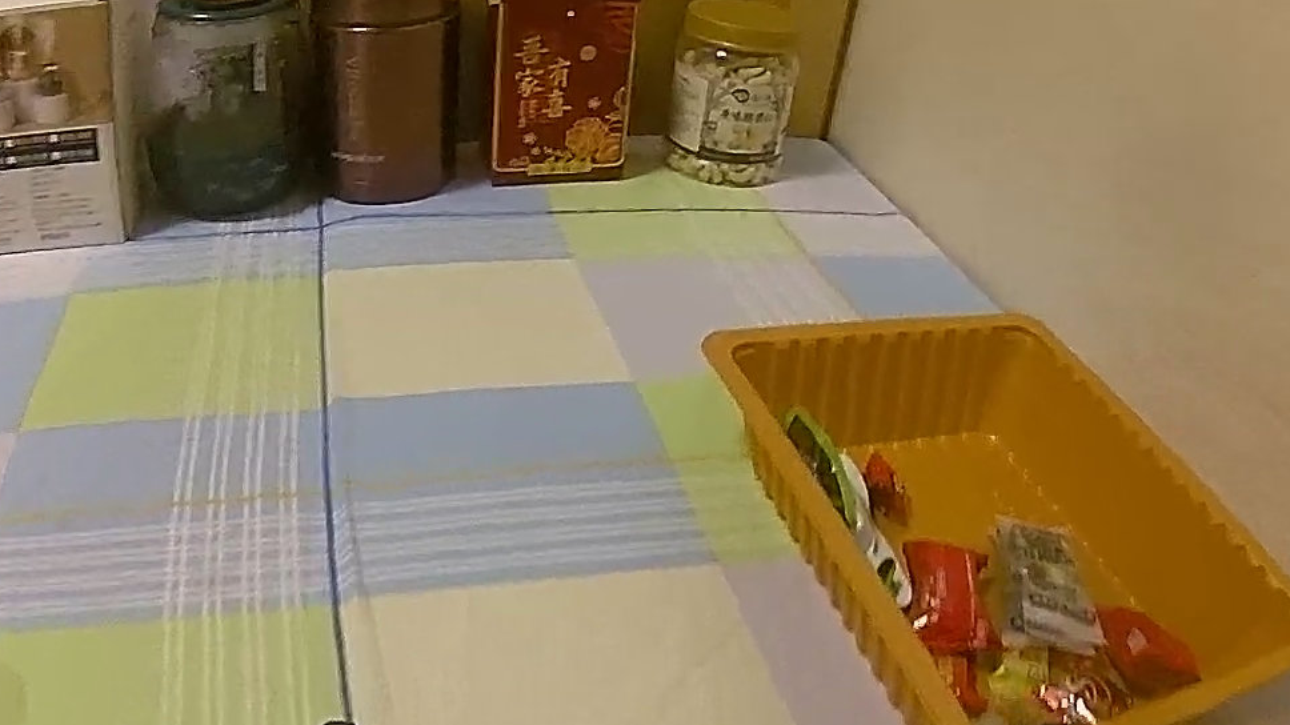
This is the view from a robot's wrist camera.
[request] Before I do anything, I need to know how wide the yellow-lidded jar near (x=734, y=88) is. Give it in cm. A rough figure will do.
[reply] about 10 centimetres
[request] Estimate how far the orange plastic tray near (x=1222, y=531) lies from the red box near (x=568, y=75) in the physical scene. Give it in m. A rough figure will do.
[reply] about 0.54 metres
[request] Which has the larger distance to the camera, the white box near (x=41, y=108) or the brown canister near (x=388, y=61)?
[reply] the brown canister
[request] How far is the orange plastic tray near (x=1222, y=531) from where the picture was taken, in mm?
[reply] about 429 millimetres
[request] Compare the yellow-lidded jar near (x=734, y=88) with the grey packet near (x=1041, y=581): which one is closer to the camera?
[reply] the grey packet
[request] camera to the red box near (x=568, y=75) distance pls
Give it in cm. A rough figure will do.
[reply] about 69 centimetres
